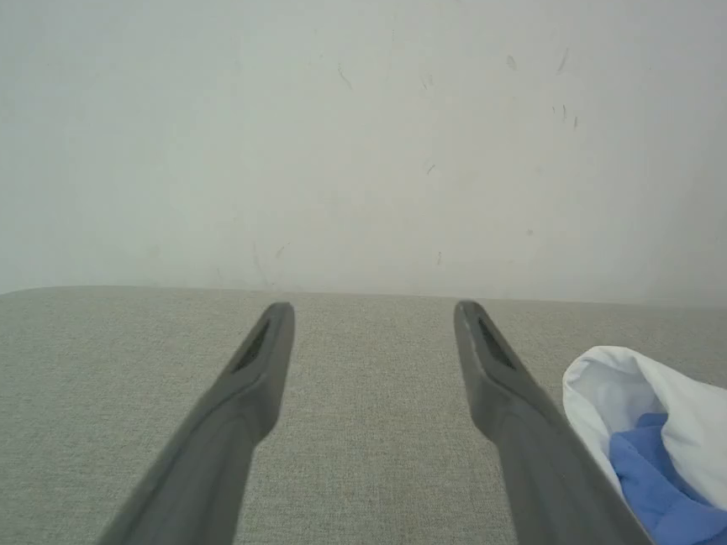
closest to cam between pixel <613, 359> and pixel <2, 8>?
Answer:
pixel <613, 359>
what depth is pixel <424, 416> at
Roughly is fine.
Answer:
approx. 29cm
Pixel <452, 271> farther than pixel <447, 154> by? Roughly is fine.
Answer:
approx. 8cm
